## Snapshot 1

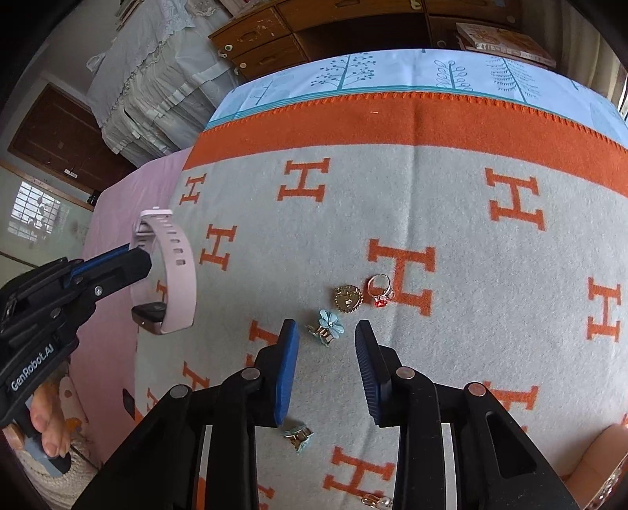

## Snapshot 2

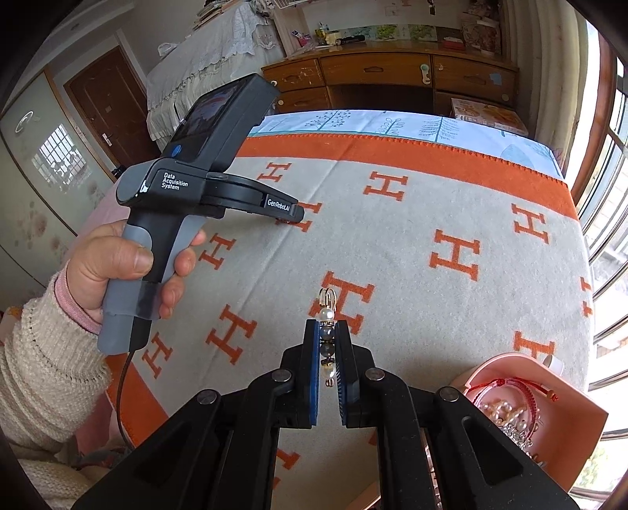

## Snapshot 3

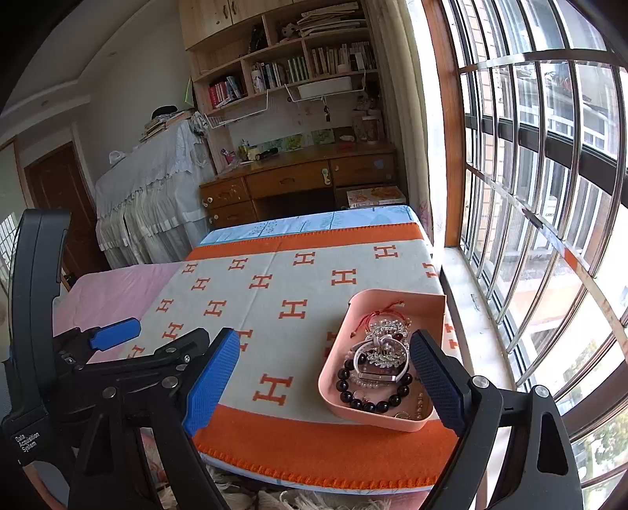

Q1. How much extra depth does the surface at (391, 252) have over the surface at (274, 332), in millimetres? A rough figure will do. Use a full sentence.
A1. Compared with the surface at (274, 332), the surface at (391, 252) is farther from the lens by 110 mm.

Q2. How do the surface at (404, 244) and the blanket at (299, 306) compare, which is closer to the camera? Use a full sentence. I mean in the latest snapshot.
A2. Of the surface at (404, 244) and the blanket at (299, 306), the shallower in depth is the blanket at (299, 306).

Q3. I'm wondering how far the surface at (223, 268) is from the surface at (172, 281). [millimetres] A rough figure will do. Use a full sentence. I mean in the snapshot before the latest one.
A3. The direct distance between the surface at (172, 281) and the surface at (223, 268) works out to 121 mm.

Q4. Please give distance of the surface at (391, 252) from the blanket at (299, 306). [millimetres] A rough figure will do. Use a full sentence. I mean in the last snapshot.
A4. As the crow flies, the surface at (391, 252) to the blanket at (299, 306) is 222 mm.

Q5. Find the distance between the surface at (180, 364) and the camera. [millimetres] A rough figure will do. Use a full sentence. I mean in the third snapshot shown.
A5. The camera's distance to the surface at (180, 364) comes out to 100 mm.

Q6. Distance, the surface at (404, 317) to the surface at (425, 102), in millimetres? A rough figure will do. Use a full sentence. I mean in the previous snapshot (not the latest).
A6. The segment joining the surface at (404, 317) and the surface at (425, 102) has a length of 1045 mm.

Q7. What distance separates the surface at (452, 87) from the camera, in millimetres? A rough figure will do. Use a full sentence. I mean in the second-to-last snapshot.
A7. Measured from the camera, the surface at (452, 87) is 643 mm away.

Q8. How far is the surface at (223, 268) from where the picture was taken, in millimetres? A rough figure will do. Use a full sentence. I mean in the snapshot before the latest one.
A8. The z-distance from the camera to the surface at (223, 268) is 266 mm.

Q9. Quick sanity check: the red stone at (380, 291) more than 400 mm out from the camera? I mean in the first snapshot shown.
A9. No

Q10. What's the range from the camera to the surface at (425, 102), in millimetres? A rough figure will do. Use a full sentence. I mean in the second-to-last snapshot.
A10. Measured from the camera, the surface at (425, 102) is 792 mm away.

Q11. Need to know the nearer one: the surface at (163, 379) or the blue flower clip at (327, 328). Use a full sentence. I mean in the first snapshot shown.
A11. Looking at the surface at (163, 379) and the blue flower clip at (327, 328), the camera sits closer to the blue flower clip at (327, 328).

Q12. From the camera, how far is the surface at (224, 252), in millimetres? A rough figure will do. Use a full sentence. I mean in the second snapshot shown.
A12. Along the camera's viewing axis, the surface at (224, 252) is 281 mm out.

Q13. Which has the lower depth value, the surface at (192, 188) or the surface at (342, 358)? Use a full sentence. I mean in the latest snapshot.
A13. Between the surface at (342, 358) and the surface at (192, 188), the nearer to the camera turns out to be the surface at (342, 358).

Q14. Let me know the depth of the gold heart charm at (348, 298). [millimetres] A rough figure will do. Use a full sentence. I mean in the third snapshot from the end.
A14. As far as I can tell, the gold heart charm at (348, 298) is 159 mm from the camera.

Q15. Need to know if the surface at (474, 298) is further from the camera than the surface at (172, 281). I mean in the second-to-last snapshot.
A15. Yes

